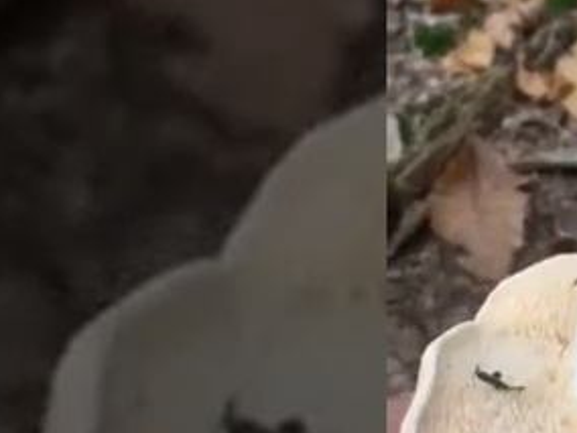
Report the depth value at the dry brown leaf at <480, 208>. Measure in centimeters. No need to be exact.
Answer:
138 cm
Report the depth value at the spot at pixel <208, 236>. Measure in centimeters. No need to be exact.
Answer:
130 cm
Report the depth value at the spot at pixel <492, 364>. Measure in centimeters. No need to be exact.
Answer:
139 cm
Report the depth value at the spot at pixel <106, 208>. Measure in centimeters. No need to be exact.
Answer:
129 cm
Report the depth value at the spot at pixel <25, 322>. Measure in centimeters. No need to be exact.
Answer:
129 cm
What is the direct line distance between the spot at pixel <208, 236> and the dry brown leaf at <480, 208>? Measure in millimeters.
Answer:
142 mm
